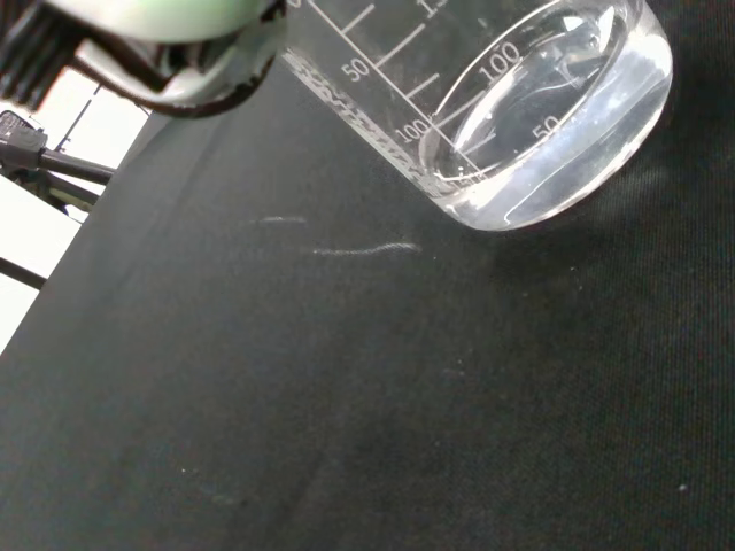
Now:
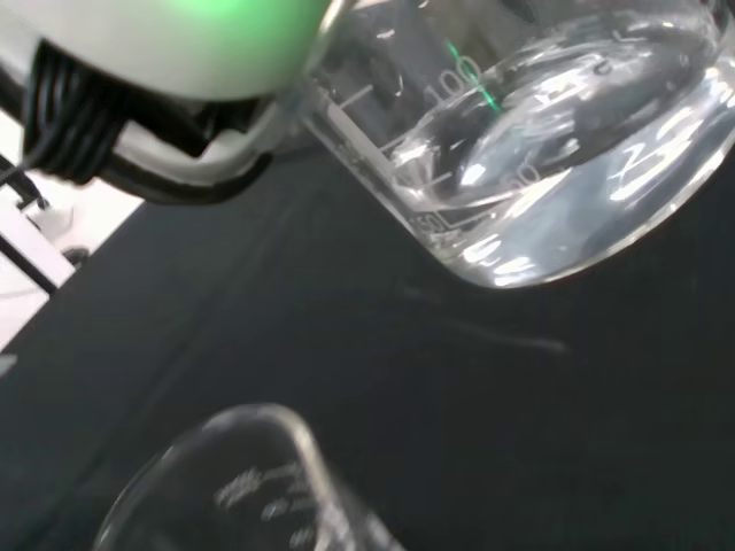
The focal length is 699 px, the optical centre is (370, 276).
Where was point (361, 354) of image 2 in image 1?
[214, 319]
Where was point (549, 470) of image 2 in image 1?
[369, 449]
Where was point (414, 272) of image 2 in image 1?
[280, 193]
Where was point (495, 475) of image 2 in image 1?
[309, 471]
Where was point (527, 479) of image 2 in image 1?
[342, 470]
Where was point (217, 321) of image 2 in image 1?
[113, 315]
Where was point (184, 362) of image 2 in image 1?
[78, 373]
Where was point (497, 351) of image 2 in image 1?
[341, 274]
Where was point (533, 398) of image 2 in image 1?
[367, 334]
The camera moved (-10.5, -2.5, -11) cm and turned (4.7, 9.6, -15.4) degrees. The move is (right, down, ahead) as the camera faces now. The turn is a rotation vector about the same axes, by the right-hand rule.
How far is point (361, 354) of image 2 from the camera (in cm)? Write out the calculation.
Match in image 1: (214, 319)
Lens distortion: small
With the camera's turn undone = (214, 319) rotated by (-4.7, -9.6, 15.4) degrees = (71, 318)
Parallax in x = 71 - 361 = -290 px
Pixels from centre = 71 - 370 = -299 px
Depth = (focal length * move right - pixels from centre * move ahead) / parallax = (699 * (-10.5) - (-299) * (-11)) / (-290) = (-7339.5 - 3289) / (-290) = -10628.5 / (-290) = 36.6 cm
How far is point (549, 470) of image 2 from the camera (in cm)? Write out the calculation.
Match in image 1: (369, 449)
Lens distortion: small
With the camera's turn undone = (369, 449) rotated by (-4.7, -9.6, 15.4) degrees = (194, 492)
Parallax in x = 194 - 549 = -355 px
Pixels from centre = 194 - 370 = -176 px
Depth = (focal length * move right - pixels from centre * move ahead) / parallax = (699 * (-10.5) - (-176) * (-11)) / (-355) = (-7339.5 - 1936) / (-355) = -9275.5 / (-355) = 26.1 cm
